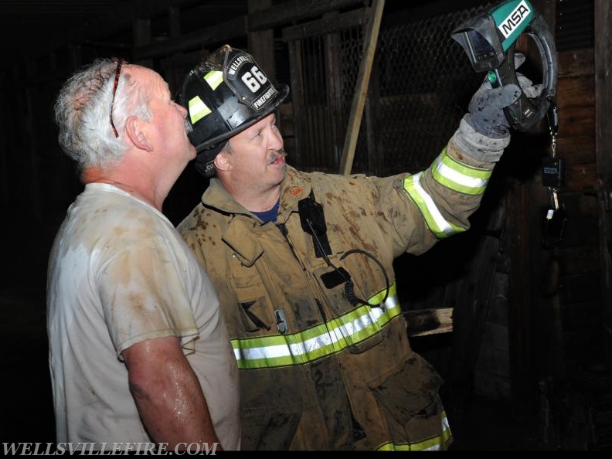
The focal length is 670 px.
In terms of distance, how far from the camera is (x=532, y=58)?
435cm

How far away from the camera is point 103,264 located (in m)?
1.78

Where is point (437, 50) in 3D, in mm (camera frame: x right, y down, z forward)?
(955, -1297, 4859)

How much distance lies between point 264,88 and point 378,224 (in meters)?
0.74

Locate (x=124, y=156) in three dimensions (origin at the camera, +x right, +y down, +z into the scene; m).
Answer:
(-0.54, -0.22, 1.99)

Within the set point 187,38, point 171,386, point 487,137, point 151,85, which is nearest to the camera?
point 171,386

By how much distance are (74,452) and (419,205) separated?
5.13 feet

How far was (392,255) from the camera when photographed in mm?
2803

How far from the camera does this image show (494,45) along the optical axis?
7.80 ft

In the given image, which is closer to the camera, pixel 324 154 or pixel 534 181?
pixel 534 181

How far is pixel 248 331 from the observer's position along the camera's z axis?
264cm

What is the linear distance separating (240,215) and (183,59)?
521 cm

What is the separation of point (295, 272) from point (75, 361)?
1.02m

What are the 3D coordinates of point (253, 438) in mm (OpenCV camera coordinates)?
(-205, 810, 2598)

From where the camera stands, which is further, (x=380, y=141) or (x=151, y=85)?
(x=380, y=141)

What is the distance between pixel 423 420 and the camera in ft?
8.68

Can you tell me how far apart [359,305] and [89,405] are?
1.15 metres

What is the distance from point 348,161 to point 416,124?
3.03 feet

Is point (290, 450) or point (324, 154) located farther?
point (324, 154)

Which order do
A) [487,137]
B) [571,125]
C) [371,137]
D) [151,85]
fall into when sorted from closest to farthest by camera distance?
1. [151,85]
2. [487,137]
3. [571,125]
4. [371,137]

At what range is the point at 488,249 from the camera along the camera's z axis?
5.19 meters

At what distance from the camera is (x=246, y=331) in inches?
104

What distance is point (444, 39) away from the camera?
516 cm
